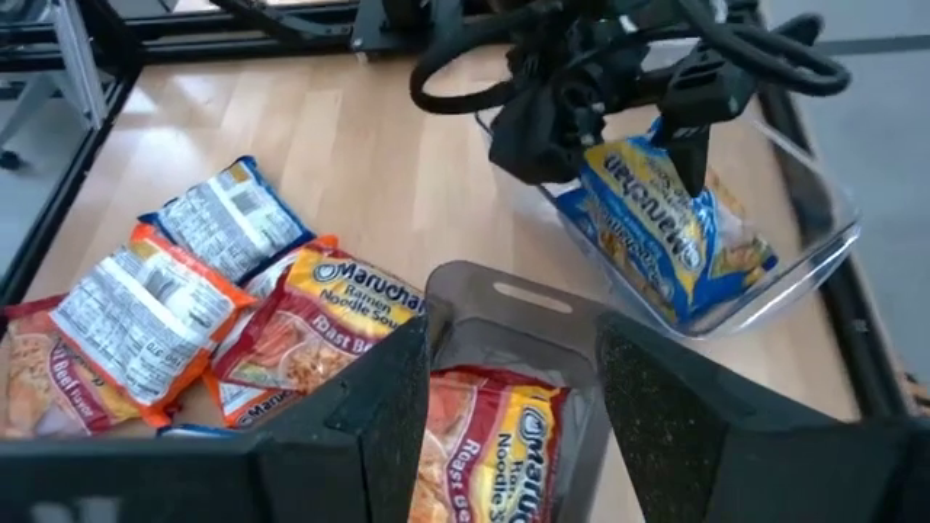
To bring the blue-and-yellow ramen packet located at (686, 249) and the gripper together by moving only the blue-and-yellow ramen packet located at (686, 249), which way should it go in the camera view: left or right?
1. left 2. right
1

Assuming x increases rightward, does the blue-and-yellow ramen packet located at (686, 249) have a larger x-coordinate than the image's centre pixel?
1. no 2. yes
2

